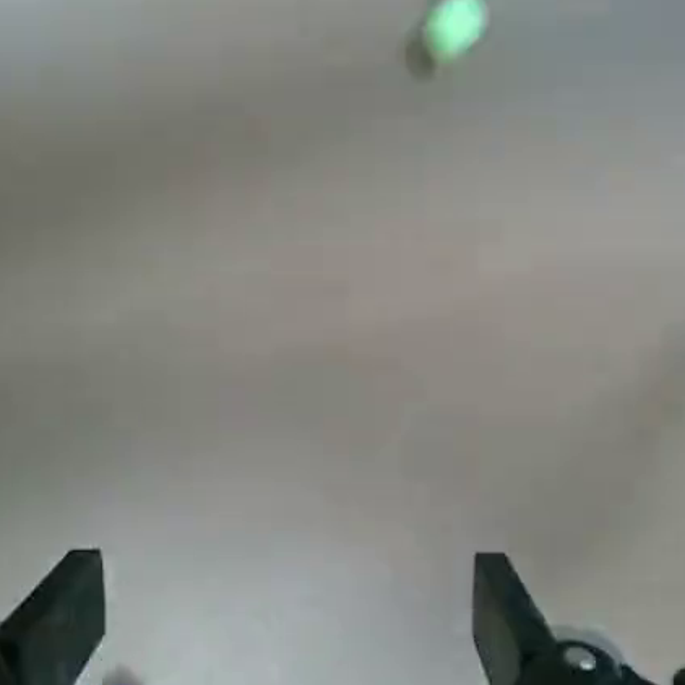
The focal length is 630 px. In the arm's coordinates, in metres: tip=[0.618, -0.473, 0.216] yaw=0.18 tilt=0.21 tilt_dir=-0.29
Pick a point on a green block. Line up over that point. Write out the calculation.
Green block: pixel (455, 25)
Where the gripper would land: (246, 364)
Gap right in the image ≈ 0.110 m
Gap up in the image ≈ 0.177 m
Image right, in the arm's axes = (cos(yaw), sin(yaw)) = (cos(0.18), sin(0.18)) = (0.984, 0.179)
Image up, in the arm's axes = (-sin(yaw), cos(yaw)) = (-0.179, 0.984)
Move = gap right × image right + gap up × image up = 0.110 × (0.984, 0.179) + 0.177 × (-0.179, 0.984) = (0.077, 0.194) m
Goal = tip + move = (0.618, -0.473) + (0.077, 0.194) = (0.695, -0.279) m
Length of the move = √(0.077² + 0.194²) = 0.209 m
Lined up to begin with (within 0.02 m)? 0.209 ≥ 0.02, so no
